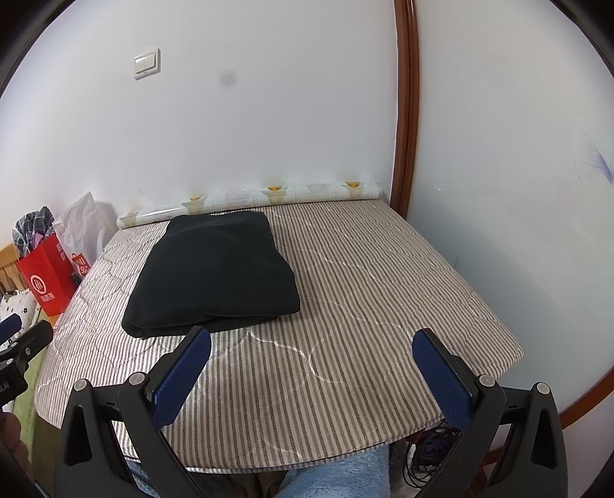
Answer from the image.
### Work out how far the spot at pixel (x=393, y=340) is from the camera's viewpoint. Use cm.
31.5cm.

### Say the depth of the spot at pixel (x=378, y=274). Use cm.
44.1cm.

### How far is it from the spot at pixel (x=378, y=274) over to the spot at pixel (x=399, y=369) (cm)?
20.3cm.

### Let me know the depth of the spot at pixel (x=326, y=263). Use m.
0.473m.

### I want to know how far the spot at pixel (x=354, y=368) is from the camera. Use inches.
11.1in.

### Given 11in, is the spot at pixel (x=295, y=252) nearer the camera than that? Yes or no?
No.

